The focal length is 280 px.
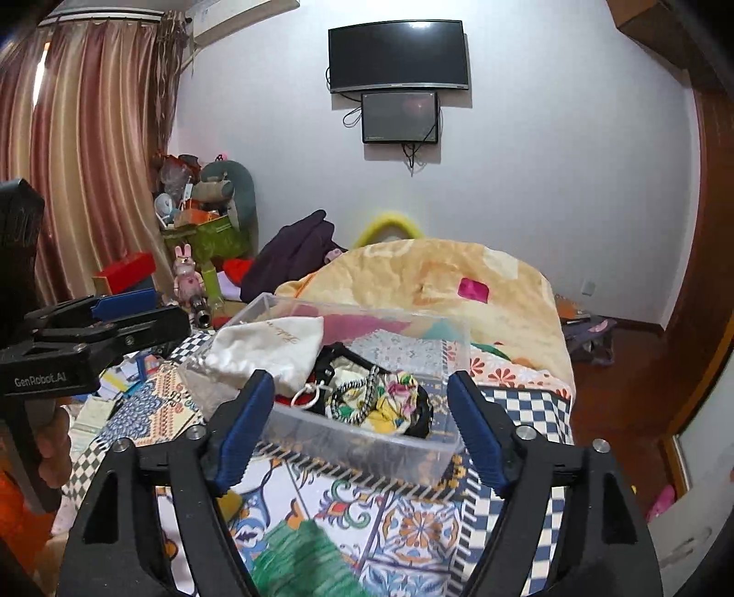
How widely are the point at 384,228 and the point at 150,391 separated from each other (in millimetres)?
1452

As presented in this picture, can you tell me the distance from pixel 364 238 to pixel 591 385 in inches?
59.33

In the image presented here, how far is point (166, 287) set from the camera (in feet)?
5.10

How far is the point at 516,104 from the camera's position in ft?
3.35

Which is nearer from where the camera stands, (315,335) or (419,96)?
(315,335)

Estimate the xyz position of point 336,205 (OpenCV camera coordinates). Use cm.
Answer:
(-13.1, -58.6, 160.4)

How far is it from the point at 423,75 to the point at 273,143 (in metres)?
0.98

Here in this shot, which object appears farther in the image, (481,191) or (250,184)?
(250,184)

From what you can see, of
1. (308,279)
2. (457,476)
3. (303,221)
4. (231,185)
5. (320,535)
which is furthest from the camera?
(231,185)

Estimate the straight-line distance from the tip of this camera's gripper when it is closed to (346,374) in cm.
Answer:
14.9

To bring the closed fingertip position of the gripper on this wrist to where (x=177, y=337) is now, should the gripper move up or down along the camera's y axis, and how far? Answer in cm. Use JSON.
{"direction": "up", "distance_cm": 1.9}

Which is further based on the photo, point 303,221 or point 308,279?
point 303,221

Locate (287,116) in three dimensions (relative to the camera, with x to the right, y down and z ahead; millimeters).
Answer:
(-428, -1131, 1394)

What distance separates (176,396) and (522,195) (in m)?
1.63

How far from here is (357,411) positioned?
230 millimetres

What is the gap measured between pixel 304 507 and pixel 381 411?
4.21 inches

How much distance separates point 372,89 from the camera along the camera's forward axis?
1.17 m

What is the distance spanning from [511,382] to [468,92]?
57.33 inches

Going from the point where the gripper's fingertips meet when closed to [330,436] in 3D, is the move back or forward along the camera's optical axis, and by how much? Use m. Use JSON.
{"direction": "forward", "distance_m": 0.063}

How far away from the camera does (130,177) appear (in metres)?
1.22

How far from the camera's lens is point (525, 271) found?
0.74 m

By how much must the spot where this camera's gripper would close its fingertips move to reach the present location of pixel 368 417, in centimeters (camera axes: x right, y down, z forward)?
(0.7, 5.4, 8.7)

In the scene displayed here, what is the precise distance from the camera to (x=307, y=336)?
29.6 cm

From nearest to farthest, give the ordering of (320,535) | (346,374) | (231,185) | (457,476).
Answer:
(320,535) → (457,476) → (346,374) → (231,185)

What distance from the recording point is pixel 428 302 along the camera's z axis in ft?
2.23

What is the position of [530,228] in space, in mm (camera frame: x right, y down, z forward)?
(951, -424, 1328)

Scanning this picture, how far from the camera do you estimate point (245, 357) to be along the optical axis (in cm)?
24.0
